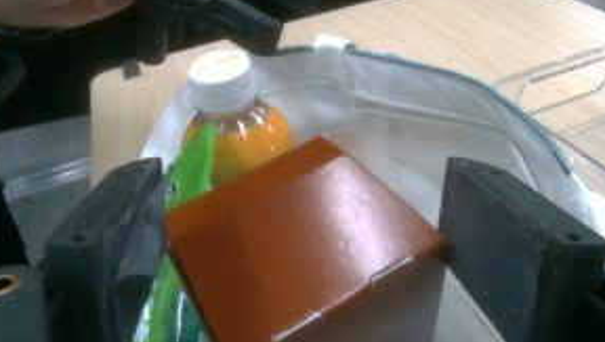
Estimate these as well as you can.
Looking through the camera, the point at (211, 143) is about 0.199 m away.
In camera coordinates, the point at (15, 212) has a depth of 1.240 m.
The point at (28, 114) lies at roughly 1.306 m from the camera.
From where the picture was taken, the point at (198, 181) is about 0.185 m away.
